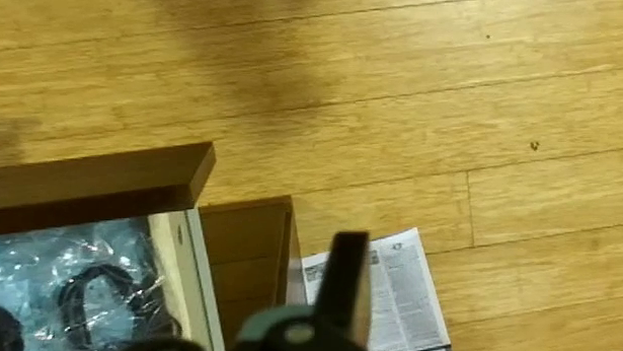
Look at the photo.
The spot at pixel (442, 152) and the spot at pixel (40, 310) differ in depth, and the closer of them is the spot at pixel (40, 310).
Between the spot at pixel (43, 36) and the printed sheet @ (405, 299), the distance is 0.69 metres.
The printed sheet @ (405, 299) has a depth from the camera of 1.26 metres.
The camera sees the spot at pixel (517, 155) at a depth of 1.21 metres.
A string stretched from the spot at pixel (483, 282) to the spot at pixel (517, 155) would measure 0.23 metres.
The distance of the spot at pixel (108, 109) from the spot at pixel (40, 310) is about 0.72 metres.
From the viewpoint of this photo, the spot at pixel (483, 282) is 1.26 metres away.
